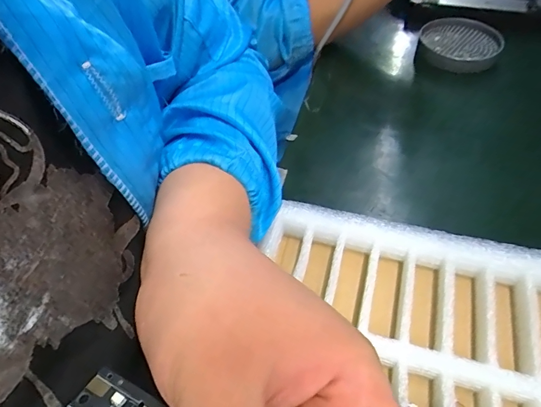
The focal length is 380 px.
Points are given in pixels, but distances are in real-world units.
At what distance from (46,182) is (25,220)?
0.018 metres

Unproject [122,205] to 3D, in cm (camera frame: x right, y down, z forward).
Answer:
(-7.2, 0.1, 18.6)

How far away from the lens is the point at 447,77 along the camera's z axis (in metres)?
0.579

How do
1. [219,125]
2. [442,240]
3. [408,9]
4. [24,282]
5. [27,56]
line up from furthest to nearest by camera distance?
[408,9] → [442,240] → [219,125] → [24,282] → [27,56]

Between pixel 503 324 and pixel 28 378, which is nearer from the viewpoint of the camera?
pixel 28 378

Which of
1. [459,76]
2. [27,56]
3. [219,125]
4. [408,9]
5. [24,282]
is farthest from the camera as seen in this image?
[408,9]

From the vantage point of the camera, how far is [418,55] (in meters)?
0.592

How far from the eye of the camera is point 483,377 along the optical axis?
0.726 ft

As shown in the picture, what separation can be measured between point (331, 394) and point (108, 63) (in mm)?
145

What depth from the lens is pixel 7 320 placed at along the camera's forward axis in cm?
15.2

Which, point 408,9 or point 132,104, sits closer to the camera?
point 132,104

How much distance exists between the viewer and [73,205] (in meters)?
0.160

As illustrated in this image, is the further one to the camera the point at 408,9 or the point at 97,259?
the point at 408,9

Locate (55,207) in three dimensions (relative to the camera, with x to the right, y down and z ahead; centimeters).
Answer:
(-8.7, 0.2, 15.6)

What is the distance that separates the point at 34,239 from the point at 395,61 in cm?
57.6

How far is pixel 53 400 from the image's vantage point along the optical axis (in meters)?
0.175

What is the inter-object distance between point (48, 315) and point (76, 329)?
1.7 cm

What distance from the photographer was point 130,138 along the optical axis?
17.4 centimetres

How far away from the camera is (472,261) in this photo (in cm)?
26.9

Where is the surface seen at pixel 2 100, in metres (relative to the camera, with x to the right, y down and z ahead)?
(-0.098, -0.038, 0.140)

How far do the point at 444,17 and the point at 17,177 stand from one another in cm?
73.0

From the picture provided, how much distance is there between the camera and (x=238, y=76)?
27.6cm

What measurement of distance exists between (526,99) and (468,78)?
8.7 centimetres
